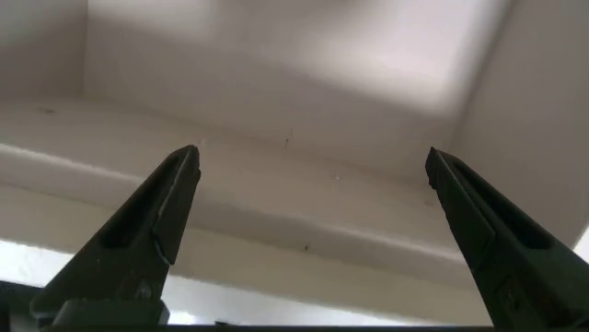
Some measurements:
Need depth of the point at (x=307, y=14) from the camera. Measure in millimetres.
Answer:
209
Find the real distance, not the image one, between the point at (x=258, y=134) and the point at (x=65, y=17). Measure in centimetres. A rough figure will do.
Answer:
15
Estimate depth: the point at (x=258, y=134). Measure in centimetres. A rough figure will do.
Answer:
24
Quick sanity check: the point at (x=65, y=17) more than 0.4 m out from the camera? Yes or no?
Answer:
no
